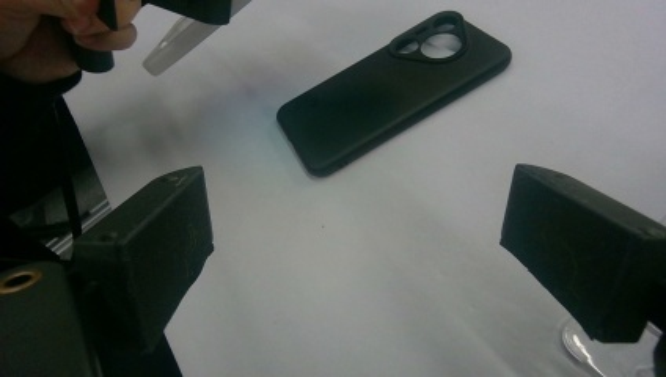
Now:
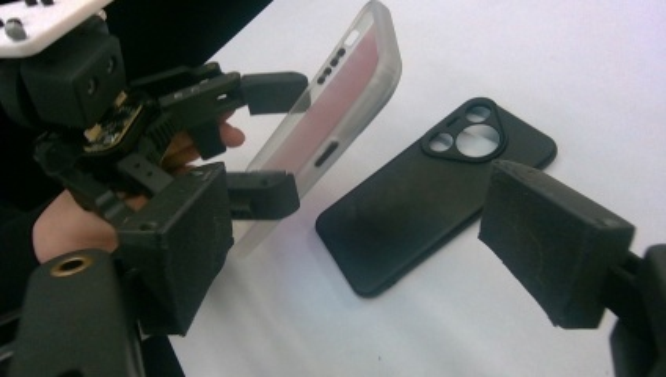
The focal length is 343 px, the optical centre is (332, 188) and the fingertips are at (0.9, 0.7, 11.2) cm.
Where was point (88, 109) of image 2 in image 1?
out of view
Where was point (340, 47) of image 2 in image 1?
out of view
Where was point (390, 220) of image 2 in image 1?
[350, 107]
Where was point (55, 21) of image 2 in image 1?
out of view
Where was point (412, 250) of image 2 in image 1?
[367, 132]
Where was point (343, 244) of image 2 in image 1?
[300, 126]
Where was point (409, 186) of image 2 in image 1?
[372, 80]
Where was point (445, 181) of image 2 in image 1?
[407, 77]
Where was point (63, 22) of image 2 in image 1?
out of view
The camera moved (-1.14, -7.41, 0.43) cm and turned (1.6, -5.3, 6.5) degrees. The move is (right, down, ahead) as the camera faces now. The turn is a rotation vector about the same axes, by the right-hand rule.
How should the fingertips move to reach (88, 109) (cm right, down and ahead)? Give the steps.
In image 1: out of view, so can't triangulate
Depth ~ 16.1 cm
Right of the camera ~ -11.6 cm
Down from the camera ~ -3.8 cm
From the fingertips = (right, down, depth) - fingertips = (-11.6, -3.8, 16.1) - (0.9, 0.7, 11.2) = (-12.5, -4.5, 4.9) cm
Would closing now pinch that exact spot? no
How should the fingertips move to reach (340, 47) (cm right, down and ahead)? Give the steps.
In image 1: out of view, so can't triangulate
Depth ~ 18.3 cm
Right of the camera = (x - centre x) * depth / focal length = (340 - 332) * 18.3 / 343 = 0.4 cm
Down from the camera = (y - centre y) * depth / focal length = (47 - 188) * 18.3 / 343 = -7.5 cm
From the fingertips = (right, down, depth) - fingertips = (0.4, -7.5, 18.3) - (0.9, 0.7, 11.2) = (-0.5, -8.2, 7.1) cm
Would closing now pinch that exact spot? no
